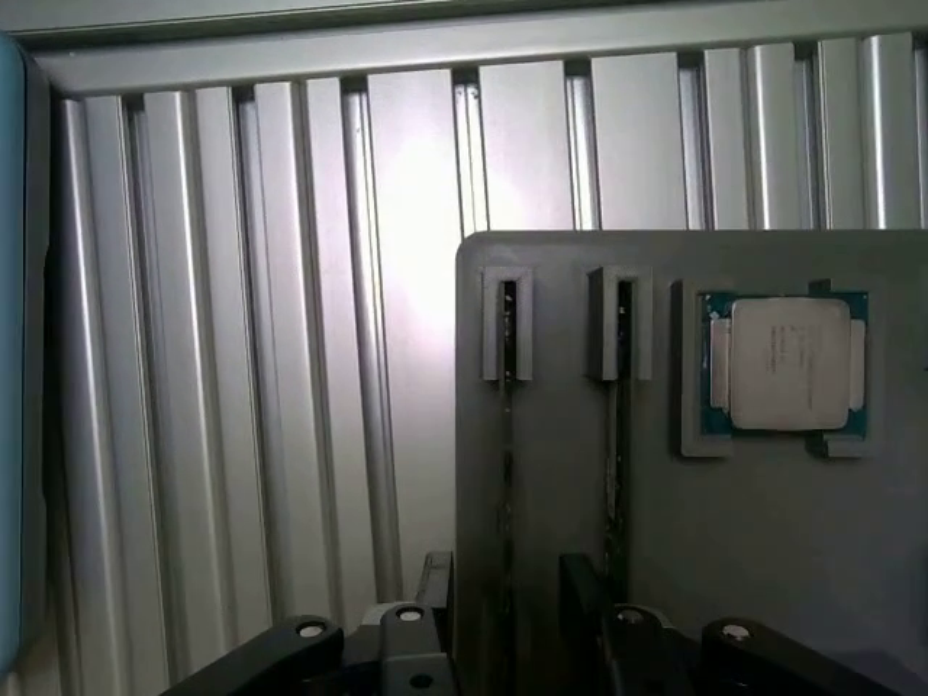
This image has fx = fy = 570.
> How wide does the processor chip measure, in cm? Just the number.
3.9
> The holder plate near column 725, row 551 to the ram near column 506, row 437, how far, in cm? Just the number.
8.6
